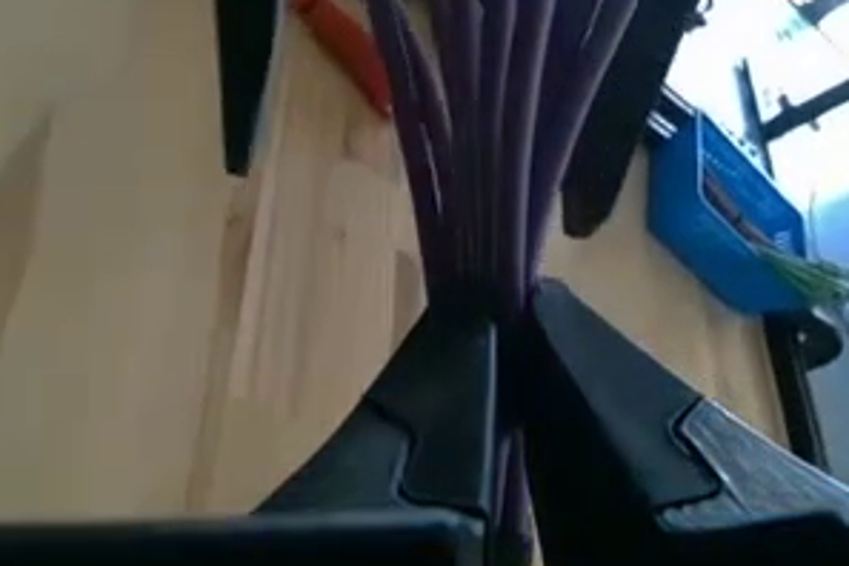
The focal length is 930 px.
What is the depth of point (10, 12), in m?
0.394
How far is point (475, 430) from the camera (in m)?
0.070
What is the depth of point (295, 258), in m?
0.447
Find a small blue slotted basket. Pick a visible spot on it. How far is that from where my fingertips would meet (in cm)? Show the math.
Where the fingertips would meet: pixel (518, 318), depth: about 10.9 cm
Small blue slotted basket: pixel (704, 241), depth: about 71.1 cm
Forward = object depth - fingertip depth = 71.1 - 10.9 = 60.2 cm
Right of the fingertips: about 20.1 cm
Down from the fingertips: about 4.3 cm
Distance = sqrt(forward^2 + right^2 + down^2) = sqrt(60.2^2 + 20.1^2 + 4.3^2) = 63.6 cm
